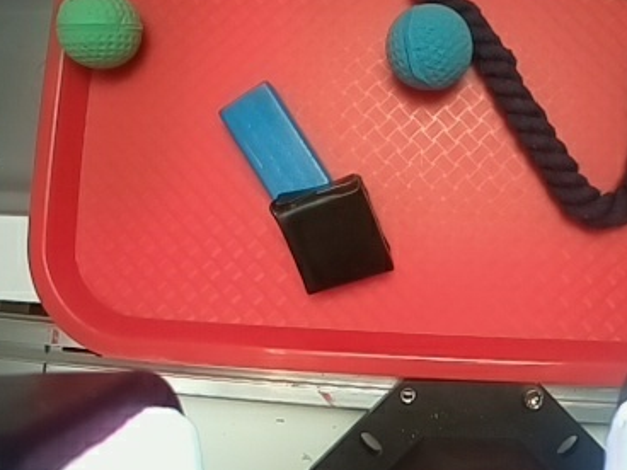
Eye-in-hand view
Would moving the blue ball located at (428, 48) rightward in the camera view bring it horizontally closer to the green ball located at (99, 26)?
no
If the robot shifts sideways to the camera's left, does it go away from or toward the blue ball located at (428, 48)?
away from
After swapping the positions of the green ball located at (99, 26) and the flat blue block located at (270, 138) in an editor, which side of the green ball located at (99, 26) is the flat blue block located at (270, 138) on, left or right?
left
